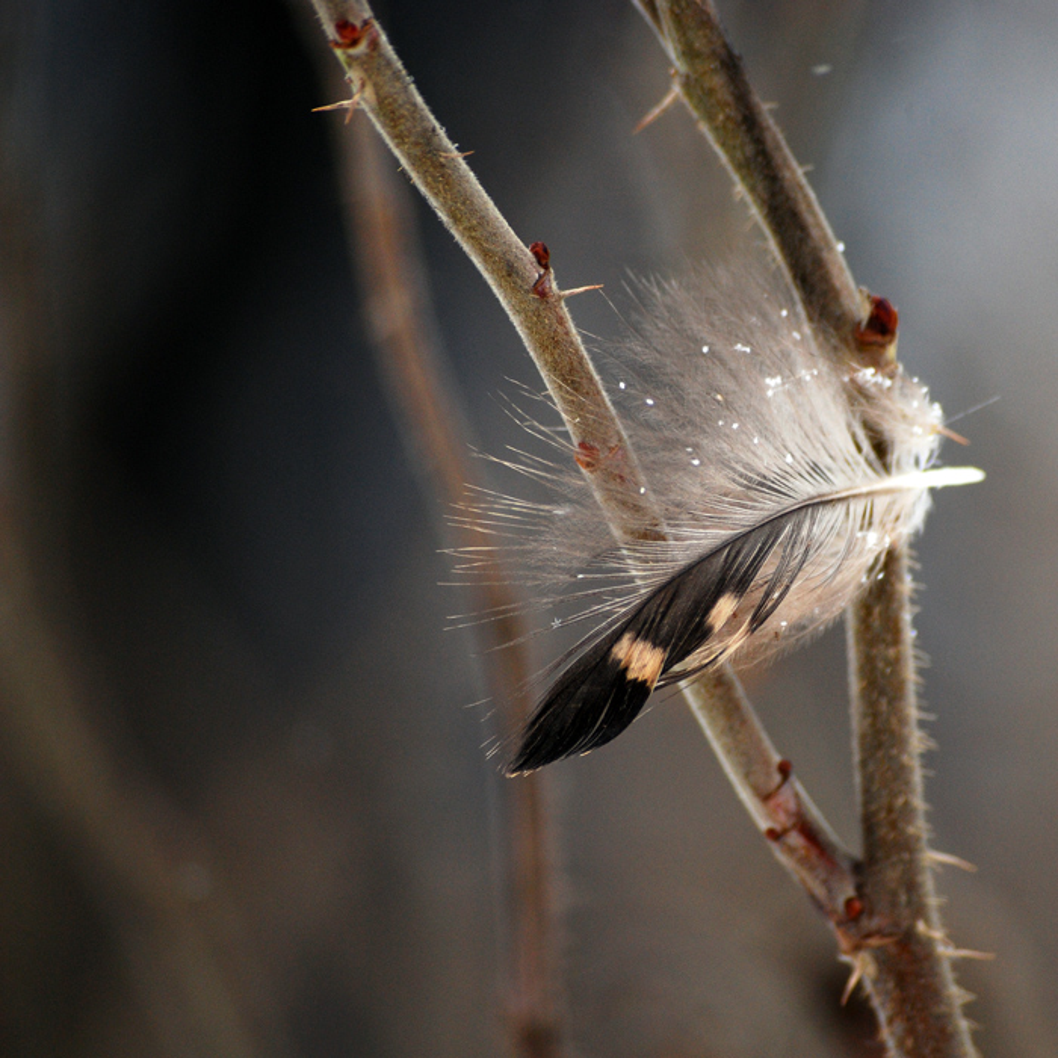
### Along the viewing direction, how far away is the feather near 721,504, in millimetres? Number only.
108

